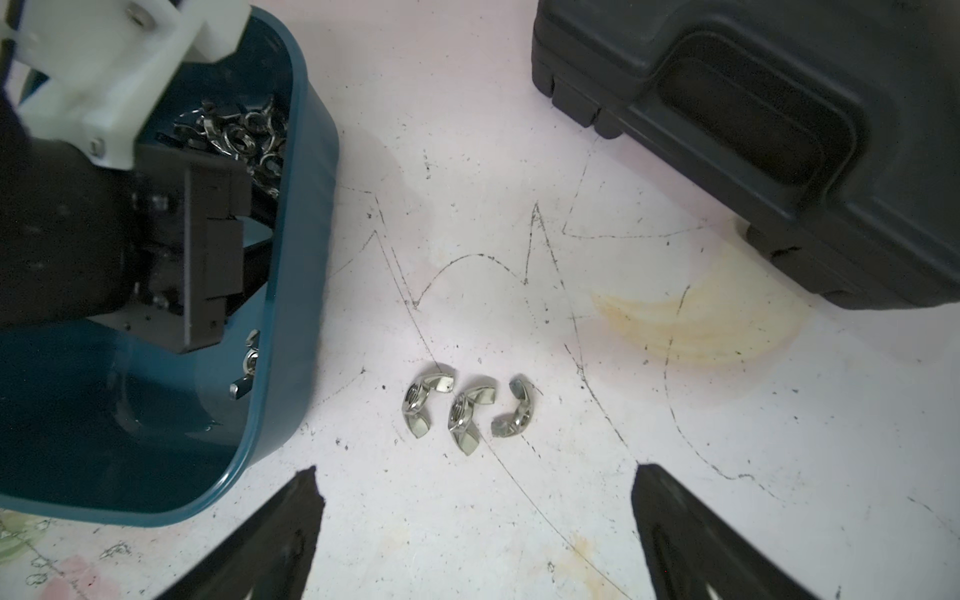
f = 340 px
| fingertip-to-black case at (x=795, y=101) lateral offset | right by 15.1 centimetres |
| fingertips to the black case at (x=795, y=101) along approach axis | 12.0 centimetres |
